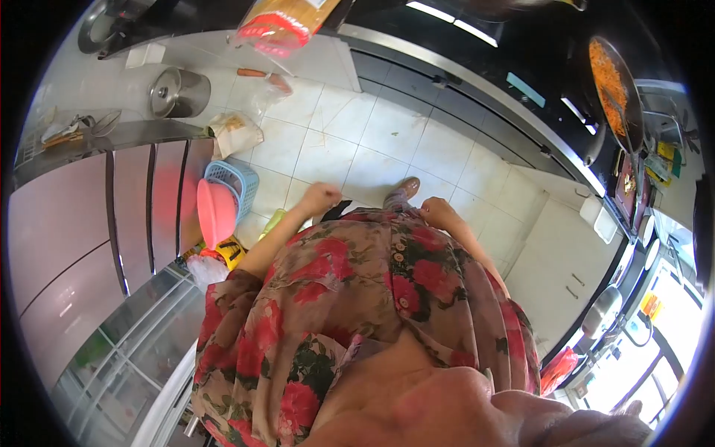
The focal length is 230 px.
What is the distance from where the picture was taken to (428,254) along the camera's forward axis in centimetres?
30.3

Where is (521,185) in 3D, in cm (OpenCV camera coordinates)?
(99.3, -28.9, 114.1)

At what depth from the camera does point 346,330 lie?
203 millimetres

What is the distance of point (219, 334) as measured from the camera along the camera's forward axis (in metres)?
0.189

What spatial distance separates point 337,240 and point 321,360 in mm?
166

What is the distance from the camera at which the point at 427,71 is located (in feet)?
1.483

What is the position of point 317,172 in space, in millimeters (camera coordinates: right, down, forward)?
(-244, -337, 1243)

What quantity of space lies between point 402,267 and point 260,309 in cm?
17.2

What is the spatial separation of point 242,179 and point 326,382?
112.5 cm

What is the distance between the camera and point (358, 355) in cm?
19.2

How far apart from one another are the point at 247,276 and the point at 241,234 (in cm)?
121.0

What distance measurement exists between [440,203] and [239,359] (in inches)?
18.83

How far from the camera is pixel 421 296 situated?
10.00 inches

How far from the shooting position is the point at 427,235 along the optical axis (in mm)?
330

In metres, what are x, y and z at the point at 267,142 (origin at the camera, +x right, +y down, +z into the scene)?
(-0.534, -0.514, 1.165)

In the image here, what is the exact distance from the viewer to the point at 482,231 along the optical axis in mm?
1251

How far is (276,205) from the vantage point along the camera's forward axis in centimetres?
131.9

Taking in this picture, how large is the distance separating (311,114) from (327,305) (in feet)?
3.835
